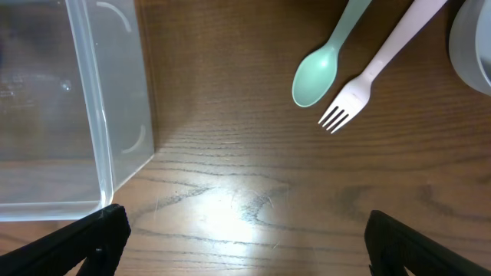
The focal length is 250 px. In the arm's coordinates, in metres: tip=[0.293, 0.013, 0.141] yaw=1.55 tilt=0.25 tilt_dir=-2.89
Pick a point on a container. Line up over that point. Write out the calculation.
Container: at (77, 141)
Where the gripper would land: (255, 143)
Offset right in the picture ≈ -0.187 m
Offset up in the picture ≈ -0.001 m
Picture right, in the arm's axes = (cos(yaw), sin(yaw)) = (cos(1.55), sin(1.55)) = (0.021, 1.000)
Picture up, in the arm's axes = (-sin(yaw), cos(yaw)) = (-1.000, 0.021)
Move = offset right × picture right + offset up × picture up = -0.187 × (0.021, 1.000) + (-0.001) × (-1.000, 0.021) = (-0.003, -0.187) m
New position = tip + move = (0.293, 0.013) + (-0.003, -0.187) = (0.290, -0.174) m
Distance to move = √((-0.003)² + (-0.187)²) = 0.187 m
Lined up already (within 0.02 m)? 0.187 ≥ 0.02, so no
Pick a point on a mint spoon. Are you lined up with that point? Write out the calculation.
Mint spoon: at (317, 68)
Where the gripper would land: (255, 143)
Offset right in the picture ≈ 0.055 m
Offset up in the picture ≈ 0.071 m
Picture right, in the arm's axes = (cos(yaw), sin(yaw)) = (cos(1.55), sin(1.55)) = (0.021, 1.000)
Picture up, in the arm's axes = (-sin(yaw), cos(yaw)) = (-1.000, 0.021)
Move = offset right × picture right + offset up × picture up = 0.055 × (0.021, 1.000) + 0.071 × (-1.000, 0.021) = (-0.070, 0.056) m
New position = tip + move = (0.293, 0.013) + (-0.070, 0.056) = (0.223, 0.069) m
Distance to move = √((-0.070)² + 0.056²) = 0.090 m
Lined up (within 0.02 m)? 0.090 ≥ 0.02, so no
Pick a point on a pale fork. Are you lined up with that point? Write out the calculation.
Pale fork: at (350, 102)
Where the gripper would land: (255, 143)
Offset right in the picture ≈ 0.085 m
Offset up in the picture ≈ 0.042 m
Picture right, in the arm's axes = (cos(yaw), sin(yaw)) = (cos(1.55), sin(1.55)) = (0.021, 1.000)
Picture up, in the arm's axes = (-sin(yaw), cos(yaw)) = (-1.000, 0.021)
Move = offset right × picture right + offset up × picture up = 0.085 × (0.021, 1.000) + 0.042 × (-1.000, 0.021) = (-0.040, 0.086) m
New position = tip + move = (0.293, 0.013) + (-0.040, 0.086) = (0.253, 0.099) m
Distance to move = √((-0.040)² + 0.086²) = 0.095 m
Lined up (within 0.02 m)? 0.095 ≥ 0.02, so no
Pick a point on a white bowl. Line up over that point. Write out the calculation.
White bowl: at (469, 45)
Where the gripper would land: (255, 143)
Offset right in the picture ≈ 0.161 m
Offset up in the picture ≈ 0.086 m
Picture right, in the arm's axes = (cos(yaw), sin(yaw)) = (cos(1.55), sin(1.55)) = (0.021, 1.000)
Picture up, in the arm's axes = (-sin(yaw), cos(yaw)) = (-1.000, 0.021)
Move = offset right × picture right + offset up × picture up = 0.161 × (0.021, 1.000) + 0.086 × (-1.000, 0.021) = (-0.083, 0.163) m
New position = tip + move = (0.293, 0.013) + (-0.083, 0.163) = (0.210, 0.176) m
Distance to move = √((-0.083)² + 0.163²) = 0.183 m
Lined up already (within 0.02 m)? 0.183 ≥ 0.02, so no
